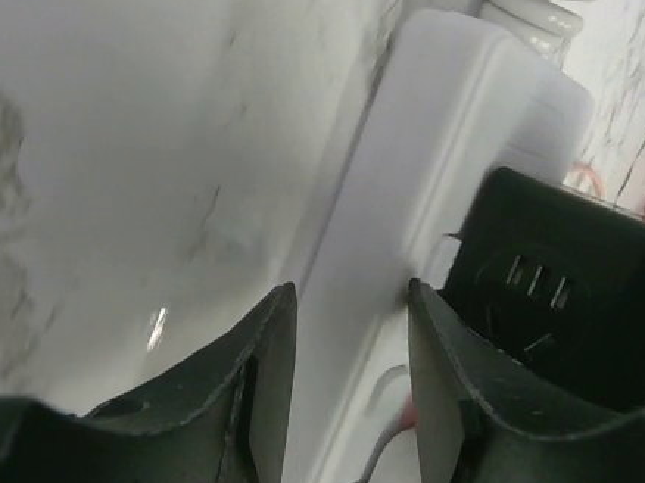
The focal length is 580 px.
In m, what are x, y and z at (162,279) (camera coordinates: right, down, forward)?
(-0.037, 0.009, 0.136)

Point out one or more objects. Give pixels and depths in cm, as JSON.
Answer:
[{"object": "black plug", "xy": [583, 307], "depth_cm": 13.4}]

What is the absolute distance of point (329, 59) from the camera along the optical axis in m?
0.141

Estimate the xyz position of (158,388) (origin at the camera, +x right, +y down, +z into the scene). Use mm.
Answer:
(-23, 21, 84)

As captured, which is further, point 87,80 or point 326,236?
point 326,236

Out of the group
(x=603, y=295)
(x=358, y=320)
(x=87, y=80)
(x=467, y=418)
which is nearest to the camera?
(x=467, y=418)

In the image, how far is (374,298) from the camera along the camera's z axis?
15.5 centimetres

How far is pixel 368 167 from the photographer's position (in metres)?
0.152

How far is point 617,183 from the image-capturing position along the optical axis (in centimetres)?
32.9

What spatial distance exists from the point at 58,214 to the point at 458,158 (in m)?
0.089

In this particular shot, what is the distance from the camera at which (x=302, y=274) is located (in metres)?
0.169

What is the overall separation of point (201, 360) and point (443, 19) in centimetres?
10.0

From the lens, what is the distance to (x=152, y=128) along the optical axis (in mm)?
118

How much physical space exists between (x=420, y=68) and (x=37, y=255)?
0.311ft

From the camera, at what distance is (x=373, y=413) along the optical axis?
18.0 cm

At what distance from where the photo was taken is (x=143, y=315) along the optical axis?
13.6cm

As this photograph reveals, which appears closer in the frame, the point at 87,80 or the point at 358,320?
the point at 87,80

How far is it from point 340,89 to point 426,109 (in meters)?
0.023
